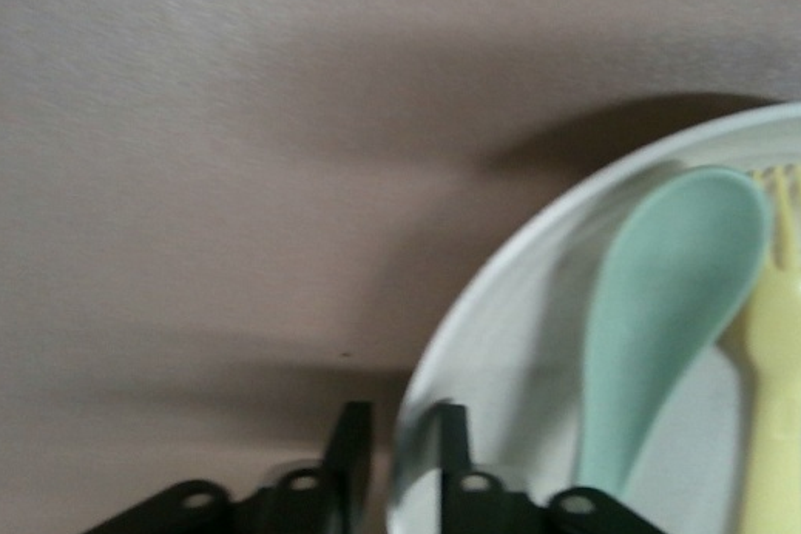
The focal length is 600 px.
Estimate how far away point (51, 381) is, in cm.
16.5
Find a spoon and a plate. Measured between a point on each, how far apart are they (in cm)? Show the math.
Spoon: pixel (681, 264), depth ≈ 14.4 cm
Plate: pixel (503, 354), depth ≈ 16.2 cm
Difference in the image plane ≈ 4.8 cm
Depth difference = 16.2 − 14.4 = 1.8 cm
Total distance = √(difference in the image plane² + depth difference²) = √(4.8² + 1.8²) = 5.1 cm
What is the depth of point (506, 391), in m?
0.17
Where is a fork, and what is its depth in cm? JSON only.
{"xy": [795, 321], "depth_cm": 15.0}
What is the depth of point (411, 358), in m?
0.17
